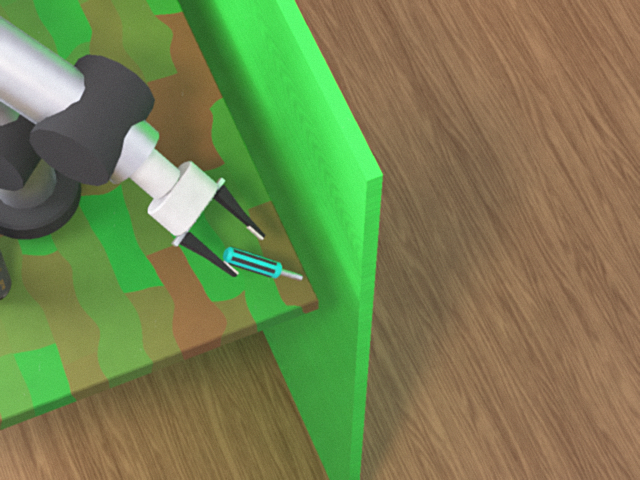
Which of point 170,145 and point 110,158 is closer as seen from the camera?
point 110,158

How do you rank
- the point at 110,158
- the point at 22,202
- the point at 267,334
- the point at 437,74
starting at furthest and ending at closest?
the point at 437,74, the point at 267,334, the point at 22,202, the point at 110,158

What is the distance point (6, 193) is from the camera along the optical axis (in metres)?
2.179

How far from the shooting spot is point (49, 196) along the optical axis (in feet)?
7.267

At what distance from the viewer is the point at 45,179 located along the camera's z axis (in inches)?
85.71

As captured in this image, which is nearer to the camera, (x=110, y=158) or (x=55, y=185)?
(x=110, y=158)

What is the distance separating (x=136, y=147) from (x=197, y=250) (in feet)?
0.507

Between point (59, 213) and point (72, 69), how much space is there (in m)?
0.286

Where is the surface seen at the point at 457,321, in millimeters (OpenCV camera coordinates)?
(260, 154, 3194)

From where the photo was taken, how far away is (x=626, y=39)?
349.4 cm

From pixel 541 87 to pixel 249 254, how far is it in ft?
4.871

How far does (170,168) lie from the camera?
2036 mm

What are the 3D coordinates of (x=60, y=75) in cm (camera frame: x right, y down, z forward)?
(-30.1, -19.1, 195.9)

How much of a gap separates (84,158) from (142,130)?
81 millimetres

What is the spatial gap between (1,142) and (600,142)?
1.638m

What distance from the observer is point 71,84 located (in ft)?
6.442

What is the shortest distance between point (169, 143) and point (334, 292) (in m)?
0.312

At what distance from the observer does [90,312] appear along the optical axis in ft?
7.141

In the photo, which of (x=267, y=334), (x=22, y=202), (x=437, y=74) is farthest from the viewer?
(x=437, y=74)

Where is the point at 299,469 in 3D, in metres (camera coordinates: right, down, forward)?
(-0.037, 0.415, 3.056)

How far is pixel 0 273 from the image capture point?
2.131m

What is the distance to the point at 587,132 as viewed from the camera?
3389mm

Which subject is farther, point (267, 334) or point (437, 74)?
point (437, 74)
